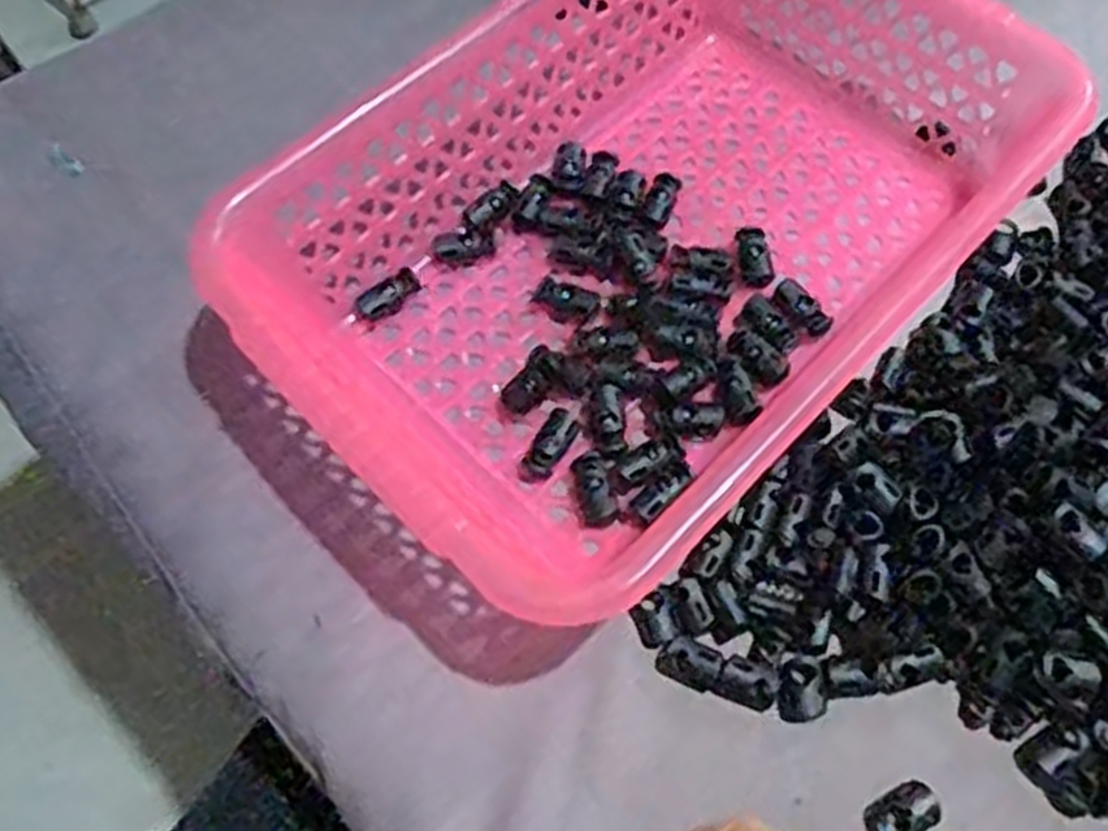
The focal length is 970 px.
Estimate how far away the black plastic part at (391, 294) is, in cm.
41.5
